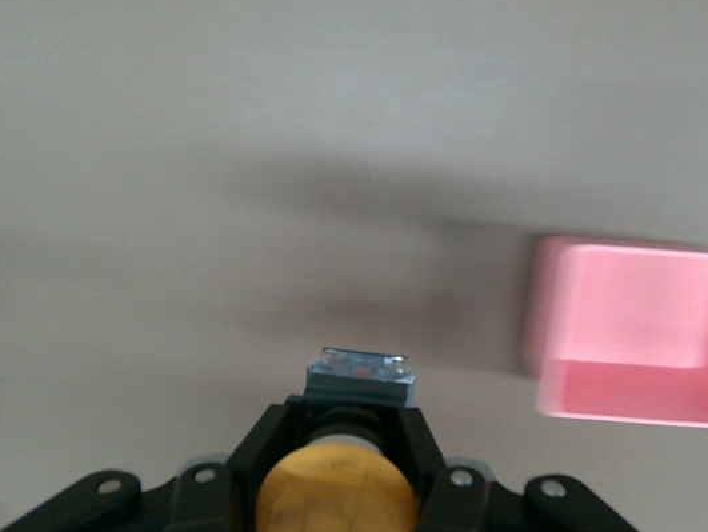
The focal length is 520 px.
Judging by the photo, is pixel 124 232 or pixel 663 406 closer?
pixel 663 406

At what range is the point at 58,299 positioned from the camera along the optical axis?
38.4cm

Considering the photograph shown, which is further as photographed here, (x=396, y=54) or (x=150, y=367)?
(x=150, y=367)

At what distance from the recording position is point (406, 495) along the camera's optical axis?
122 millimetres

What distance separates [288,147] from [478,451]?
0.876 feet

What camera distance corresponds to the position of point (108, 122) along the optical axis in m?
0.351

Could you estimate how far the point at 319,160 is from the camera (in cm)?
34.9

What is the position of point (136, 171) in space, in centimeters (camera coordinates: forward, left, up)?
(35.8, 14.8, 6.5)

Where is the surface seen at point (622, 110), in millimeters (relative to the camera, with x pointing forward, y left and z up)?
(330, -179, 104)

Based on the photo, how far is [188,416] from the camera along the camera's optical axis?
40.1 cm

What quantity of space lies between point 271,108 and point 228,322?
0.154m

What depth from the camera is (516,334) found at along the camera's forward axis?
0.372m

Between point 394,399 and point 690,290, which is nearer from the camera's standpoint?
point 394,399

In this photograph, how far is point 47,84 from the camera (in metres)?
0.347

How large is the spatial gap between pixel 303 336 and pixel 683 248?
0.277 meters

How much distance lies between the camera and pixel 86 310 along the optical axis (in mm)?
384

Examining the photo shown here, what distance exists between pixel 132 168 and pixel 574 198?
0.303 m

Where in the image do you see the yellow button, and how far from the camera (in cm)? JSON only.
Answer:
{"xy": [336, 503], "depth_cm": 12.0}
